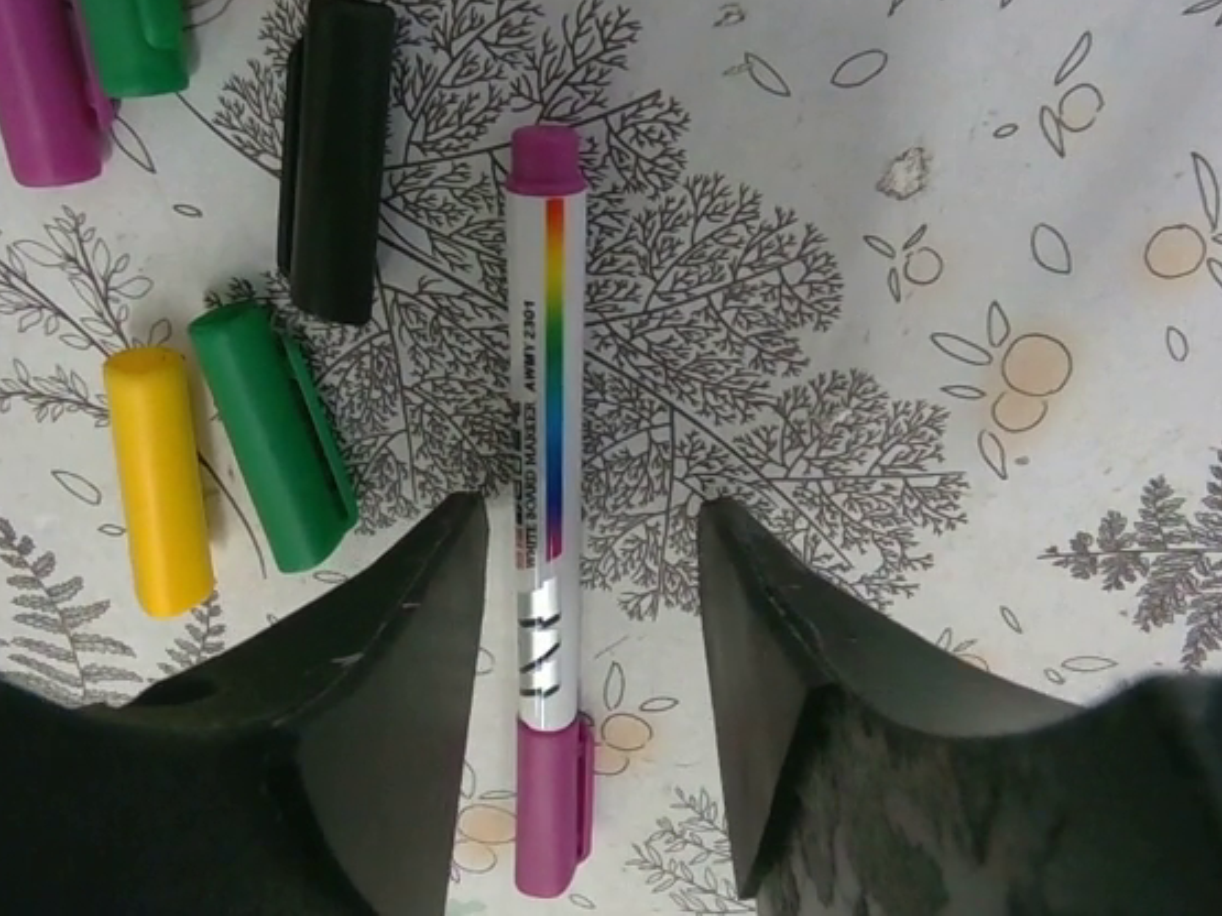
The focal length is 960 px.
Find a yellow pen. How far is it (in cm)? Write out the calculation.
Pixel: (144, 375)
Edges: (122, 486), (198, 475)
Span in pixels = sqrt((198 - 122)**2 + (486 - 475)**2) = 77 px
Physical span ~ 1.1 cm
Depth = focal length * physical span / span in pixels = 960 * 1.1 / 77 = 13.7 cm
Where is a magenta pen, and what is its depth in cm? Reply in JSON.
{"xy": [544, 190], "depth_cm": 12.3}
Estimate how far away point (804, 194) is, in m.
0.132
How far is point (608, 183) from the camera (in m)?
0.132
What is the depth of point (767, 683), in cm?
8.4
